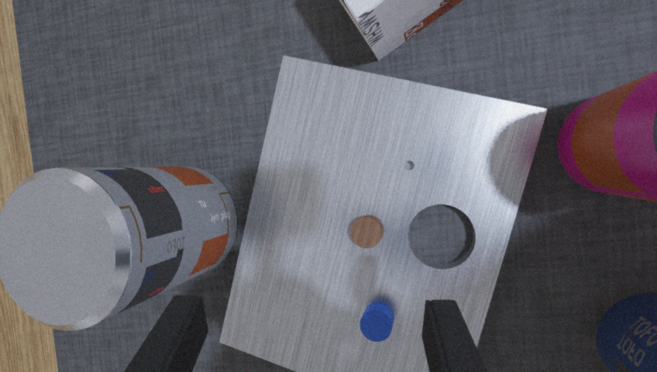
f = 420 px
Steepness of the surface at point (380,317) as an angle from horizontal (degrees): 1°
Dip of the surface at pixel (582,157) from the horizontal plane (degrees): 90°
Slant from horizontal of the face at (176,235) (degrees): 90°
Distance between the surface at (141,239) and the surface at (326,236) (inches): 4.2 inches
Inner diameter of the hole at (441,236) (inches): 1.5 inches
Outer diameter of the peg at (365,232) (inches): 0.7 inches
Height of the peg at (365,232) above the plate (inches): 0.4 inches
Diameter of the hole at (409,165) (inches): 0.2 inches
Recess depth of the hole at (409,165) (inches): 0.3 inches
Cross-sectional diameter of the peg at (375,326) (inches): 0.7 inches
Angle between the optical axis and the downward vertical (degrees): 14°
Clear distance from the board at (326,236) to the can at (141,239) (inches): 0.3 inches
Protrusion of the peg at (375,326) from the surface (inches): 0.6 inches
